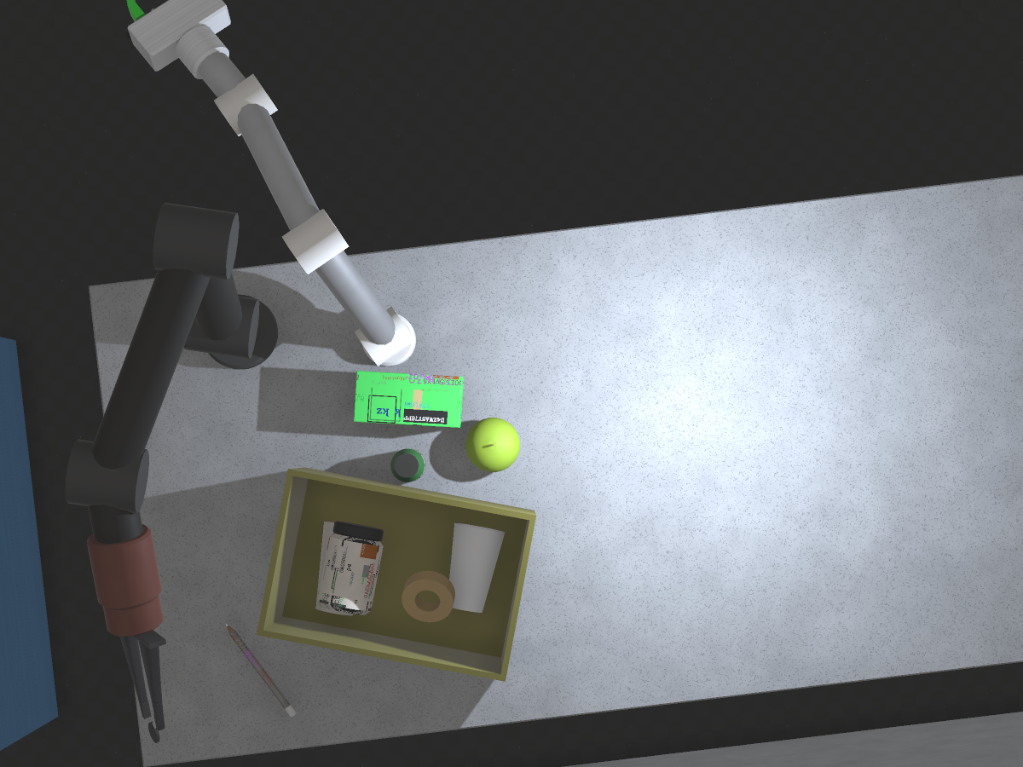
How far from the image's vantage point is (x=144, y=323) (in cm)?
241.4

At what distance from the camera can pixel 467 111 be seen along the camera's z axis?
3824 mm

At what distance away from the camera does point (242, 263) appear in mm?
3817

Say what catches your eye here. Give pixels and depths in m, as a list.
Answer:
- box (408, 399): 2.804 m
- cup (473, 564): 2.812 m

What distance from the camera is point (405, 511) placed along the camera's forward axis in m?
2.875

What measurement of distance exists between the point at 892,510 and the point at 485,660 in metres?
0.560

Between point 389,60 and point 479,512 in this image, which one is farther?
point 389,60

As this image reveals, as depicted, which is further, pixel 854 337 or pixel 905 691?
pixel 905 691

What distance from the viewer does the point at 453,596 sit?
2.798m

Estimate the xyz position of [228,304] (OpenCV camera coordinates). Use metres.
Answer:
(-0.323, -0.090, 2.550)

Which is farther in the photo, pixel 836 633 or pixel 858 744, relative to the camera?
pixel 858 744

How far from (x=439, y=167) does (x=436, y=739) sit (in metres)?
0.971

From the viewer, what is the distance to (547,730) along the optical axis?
3794 millimetres

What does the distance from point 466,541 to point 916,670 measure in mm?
603

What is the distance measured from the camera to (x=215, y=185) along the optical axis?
382.1cm

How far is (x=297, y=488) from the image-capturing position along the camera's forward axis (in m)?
2.747

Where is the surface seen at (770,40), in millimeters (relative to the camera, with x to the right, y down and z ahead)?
(442, -586, 3828)

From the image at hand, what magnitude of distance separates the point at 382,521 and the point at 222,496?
0.681ft
